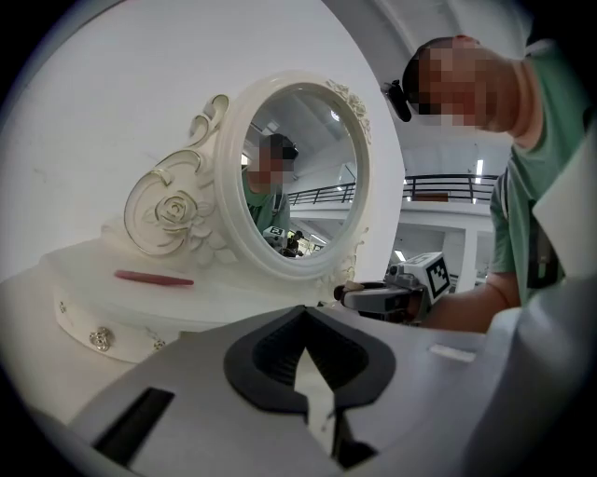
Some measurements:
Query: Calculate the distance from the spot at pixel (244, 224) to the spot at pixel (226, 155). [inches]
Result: 5.1in.
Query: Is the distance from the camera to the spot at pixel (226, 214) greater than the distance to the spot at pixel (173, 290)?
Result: Yep.
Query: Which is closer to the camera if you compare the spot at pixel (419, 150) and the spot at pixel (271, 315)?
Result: The spot at pixel (271, 315).
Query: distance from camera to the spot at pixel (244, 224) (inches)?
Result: 9.8in.
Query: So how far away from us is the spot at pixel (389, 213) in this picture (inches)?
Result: 31.0in.
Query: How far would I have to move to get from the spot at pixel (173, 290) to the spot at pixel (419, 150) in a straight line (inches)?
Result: 240.1in.
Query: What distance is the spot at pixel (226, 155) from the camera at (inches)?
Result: 8.2in.
